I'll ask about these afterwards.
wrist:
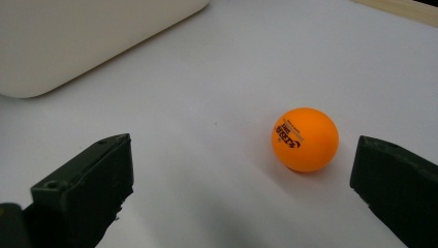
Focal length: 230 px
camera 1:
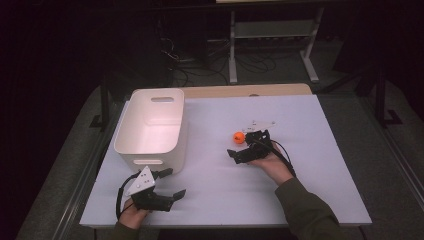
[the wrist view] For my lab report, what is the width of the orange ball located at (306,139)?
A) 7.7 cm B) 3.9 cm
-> B
